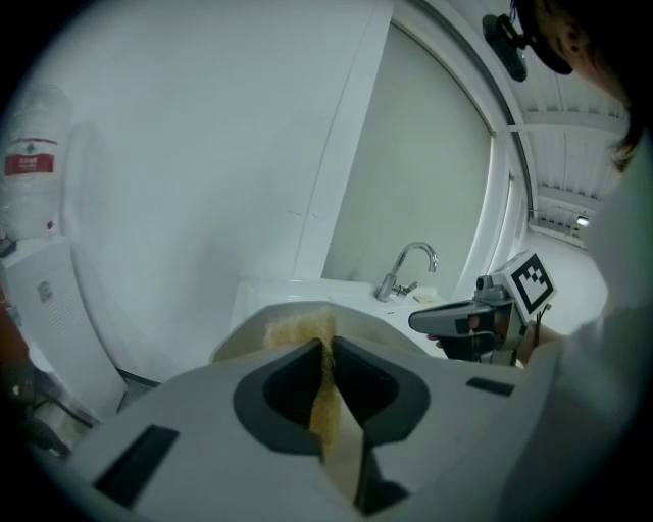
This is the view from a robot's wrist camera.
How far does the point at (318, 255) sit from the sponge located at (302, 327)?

About 36.6 cm

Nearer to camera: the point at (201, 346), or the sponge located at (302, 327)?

The sponge located at (302, 327)

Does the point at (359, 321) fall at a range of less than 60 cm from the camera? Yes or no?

Yes

